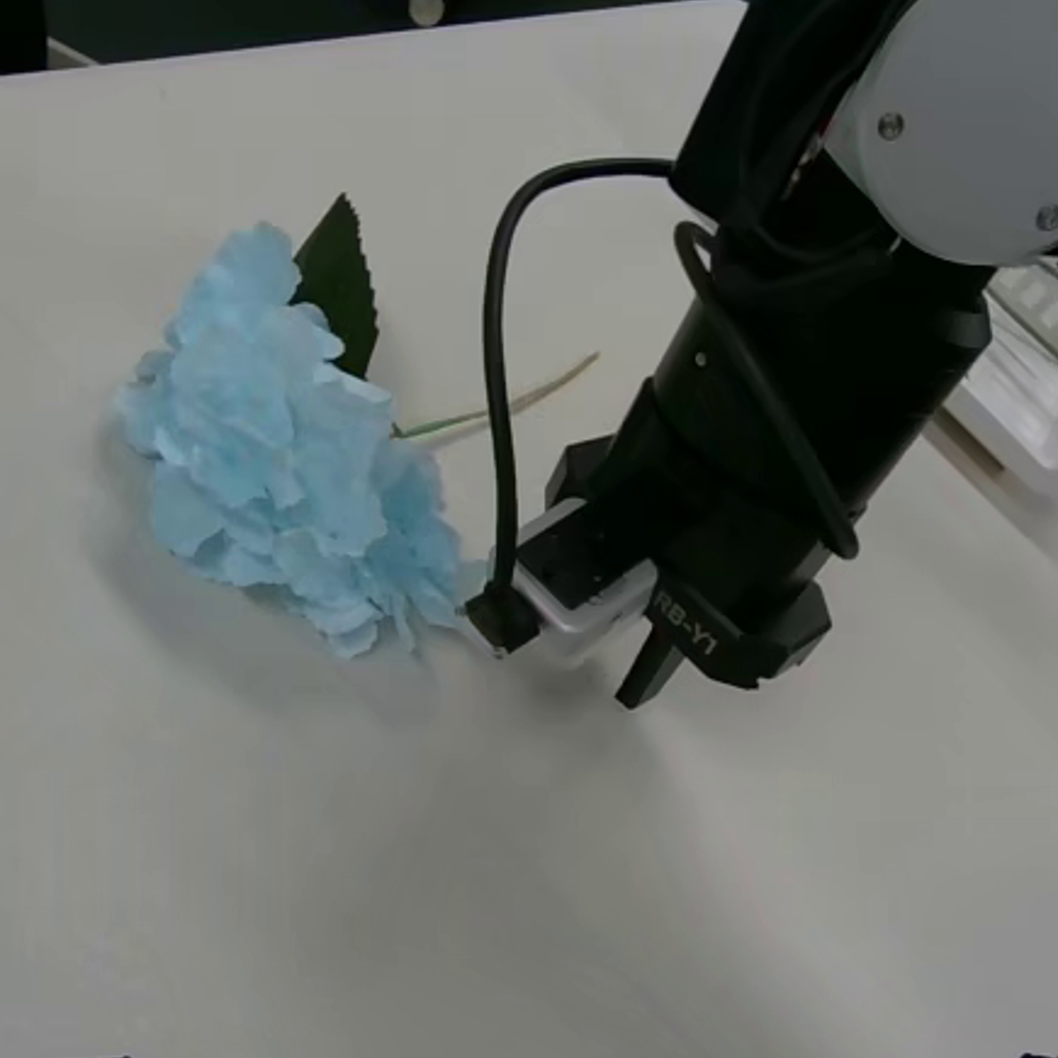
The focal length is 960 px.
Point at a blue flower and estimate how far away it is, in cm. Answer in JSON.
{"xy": [254, 446], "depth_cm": 33.6}
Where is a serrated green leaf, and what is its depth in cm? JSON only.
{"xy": [334, 271], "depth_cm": 37.6}
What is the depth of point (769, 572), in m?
0.323
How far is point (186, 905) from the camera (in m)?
0.309
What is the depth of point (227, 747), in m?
0.340
